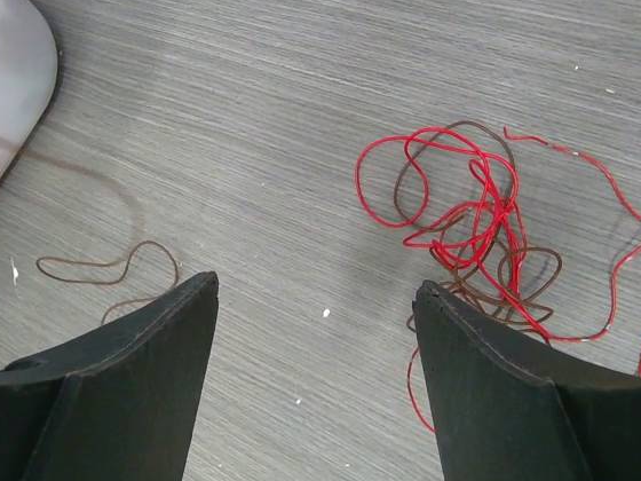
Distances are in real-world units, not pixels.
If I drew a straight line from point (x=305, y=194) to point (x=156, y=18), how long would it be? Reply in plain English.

Point (x=305, y=194) and point (x=156, y=18) are 7.2 inches apart.

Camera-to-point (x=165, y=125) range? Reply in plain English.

The camera sees point (x=165, y=125) at a depth of 13.0 inches.

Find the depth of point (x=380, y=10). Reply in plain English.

Point (x=380, y=10) has a depth from the camera of 11.0 inches.

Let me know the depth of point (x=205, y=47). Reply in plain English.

Point (x=205, y=47) is at a depth of 12.6 inches.

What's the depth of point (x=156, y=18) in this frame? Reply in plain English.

Relative to the camera, point (x=156, y=18) sits at a depth of 13.1 inches.

